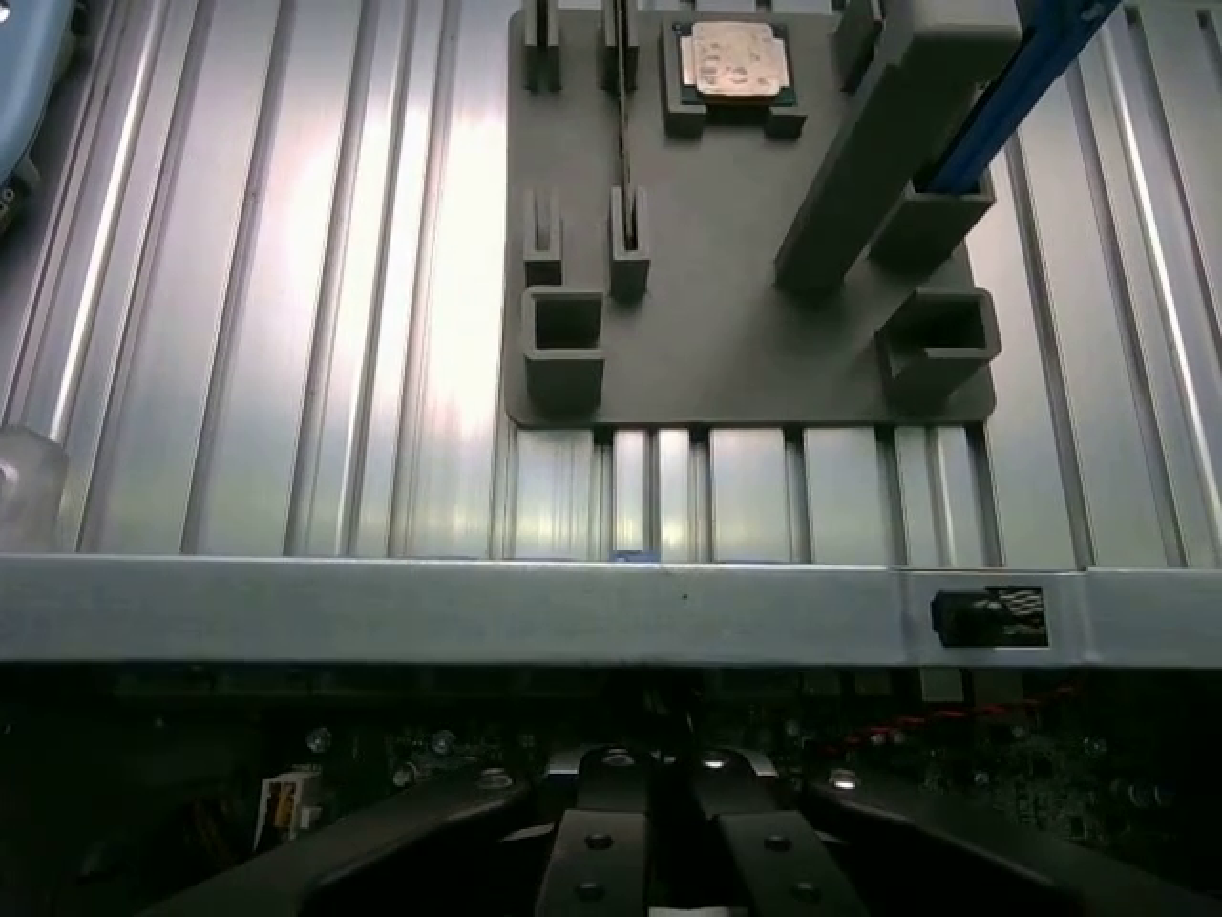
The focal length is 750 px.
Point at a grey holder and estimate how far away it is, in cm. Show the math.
Position in the image: (940, 339)
Opposite edges: (881, 357), (1000, 338)
Size in pixels = sqrt((1000 - 881)**2 + (357 - 338)**2) = 121 px
True size ~ 4.6 cm
Depth = focal length * true size / size in pixels = 750 * 4.6 / 121 = 28.5 cm
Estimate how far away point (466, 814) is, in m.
0.09
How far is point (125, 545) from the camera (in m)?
0.29
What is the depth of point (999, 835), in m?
0.09
